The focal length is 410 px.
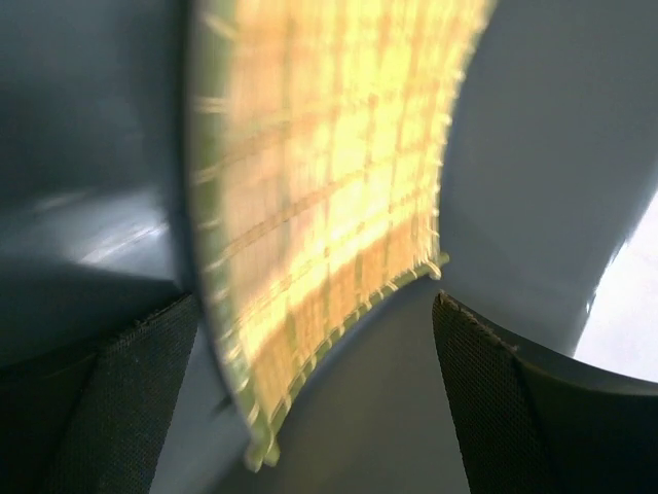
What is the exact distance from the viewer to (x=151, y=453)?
0.357 feet

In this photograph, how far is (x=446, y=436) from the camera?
0.23m

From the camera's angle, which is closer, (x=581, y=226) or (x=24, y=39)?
(x=24, y=39)

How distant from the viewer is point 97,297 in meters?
0.12

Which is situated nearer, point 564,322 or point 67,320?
point 67,320

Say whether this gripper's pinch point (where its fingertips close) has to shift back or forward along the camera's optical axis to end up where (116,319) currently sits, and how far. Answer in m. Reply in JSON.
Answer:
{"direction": "back", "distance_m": 0.021}

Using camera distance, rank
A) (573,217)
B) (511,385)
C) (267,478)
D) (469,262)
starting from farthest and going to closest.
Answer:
(469,262)
(573,217)
(267,478)
(511,385)

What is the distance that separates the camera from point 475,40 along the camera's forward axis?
0.25 meters

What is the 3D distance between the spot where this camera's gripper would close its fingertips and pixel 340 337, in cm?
12.1

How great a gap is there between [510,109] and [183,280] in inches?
9.60

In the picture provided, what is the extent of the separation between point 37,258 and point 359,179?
150 millimetres

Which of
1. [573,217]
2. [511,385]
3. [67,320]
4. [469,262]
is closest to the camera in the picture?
[511,385]

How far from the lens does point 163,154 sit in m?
0.12

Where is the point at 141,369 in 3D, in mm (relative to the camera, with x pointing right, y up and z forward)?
(-48, -30, 103)

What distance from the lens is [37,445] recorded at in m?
0.07

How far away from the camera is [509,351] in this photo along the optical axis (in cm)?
8.8

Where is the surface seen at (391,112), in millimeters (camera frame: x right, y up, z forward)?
(33, 73, 214)

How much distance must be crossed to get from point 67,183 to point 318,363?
18.0 centimetres

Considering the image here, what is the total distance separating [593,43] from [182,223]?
0.26 m

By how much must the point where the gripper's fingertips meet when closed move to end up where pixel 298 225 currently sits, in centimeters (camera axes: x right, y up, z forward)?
(-0.8, 2.8, 3.3)

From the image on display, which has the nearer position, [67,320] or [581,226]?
[67,320]

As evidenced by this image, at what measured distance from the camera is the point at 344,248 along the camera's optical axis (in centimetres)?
23.0

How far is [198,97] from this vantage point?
0.12 meters

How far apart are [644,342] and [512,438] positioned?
72.5 cm

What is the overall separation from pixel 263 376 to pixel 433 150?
0.18 metres

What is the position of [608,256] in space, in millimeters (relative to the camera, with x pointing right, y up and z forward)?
(200, -4, 287)

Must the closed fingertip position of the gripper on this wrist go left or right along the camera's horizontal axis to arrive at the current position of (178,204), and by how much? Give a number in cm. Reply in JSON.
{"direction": "left", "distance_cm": 4.3}
